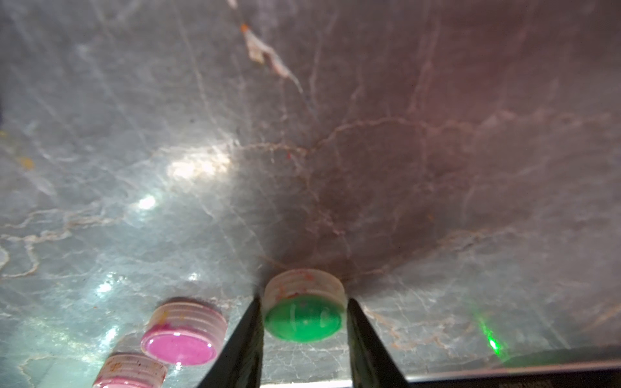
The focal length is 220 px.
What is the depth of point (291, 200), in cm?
6.7
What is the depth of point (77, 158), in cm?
5.8
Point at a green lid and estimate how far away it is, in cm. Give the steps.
Pixel: (305, 318)
Endpoints: (267, 313), (341, 324)
Size in the image = √((341 - 267)² + (324 - 313)²) = 75 px
Actual size ≈ 2.9 cm
Distance = focal length × actual size / size in the image = 220 × 2.9 / 75 = 8.5 cm
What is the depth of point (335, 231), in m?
0.074
